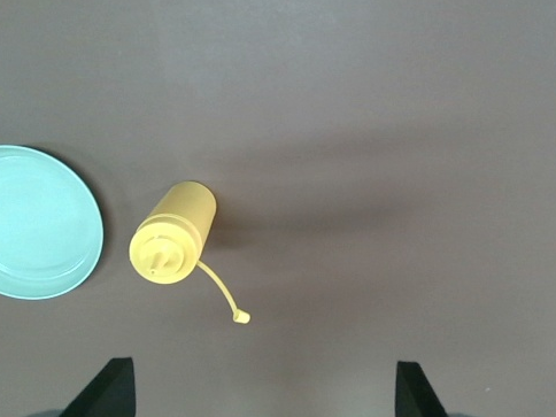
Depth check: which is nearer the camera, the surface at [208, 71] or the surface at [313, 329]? The surface at [208, 71] sits closer.
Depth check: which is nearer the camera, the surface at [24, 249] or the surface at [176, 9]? The surface at [176, 9] sits closer.
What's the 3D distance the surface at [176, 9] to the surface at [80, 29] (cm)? approx 11.1 cm
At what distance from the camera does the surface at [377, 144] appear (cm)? Somewhere near 54.6 cm.
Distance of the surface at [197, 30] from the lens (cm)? Roughly 50.9 cm from the viewpoint.
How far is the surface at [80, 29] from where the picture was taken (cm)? It's roughly 51.1 cm from the lens.
